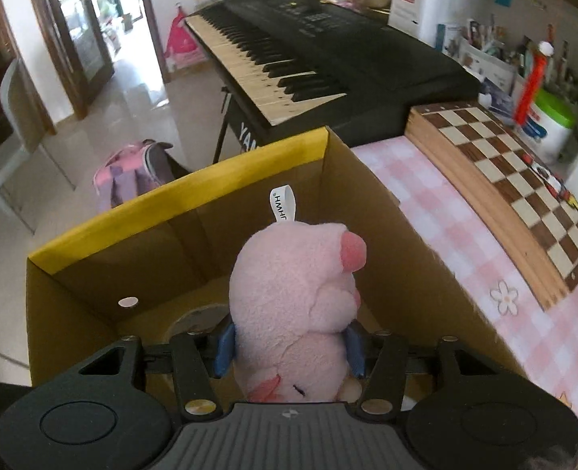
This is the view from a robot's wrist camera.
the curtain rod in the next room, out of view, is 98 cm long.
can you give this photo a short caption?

a gripper holds a pink plush toy over an open cardboard box.

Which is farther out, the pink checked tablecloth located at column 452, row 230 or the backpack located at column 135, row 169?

The backpack

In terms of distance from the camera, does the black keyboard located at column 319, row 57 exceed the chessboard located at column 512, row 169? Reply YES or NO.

YES

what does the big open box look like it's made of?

brown cardboard

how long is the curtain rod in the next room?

98 cm

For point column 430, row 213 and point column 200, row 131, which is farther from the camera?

Point column 200, row 131

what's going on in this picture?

a black gripper is holding a fuzzy pink stuffed toy above a cardboard box, with a keyboard instrument and a checkered board on the table nearby.

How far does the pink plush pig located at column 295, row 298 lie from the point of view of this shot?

Approximately 0.116 m

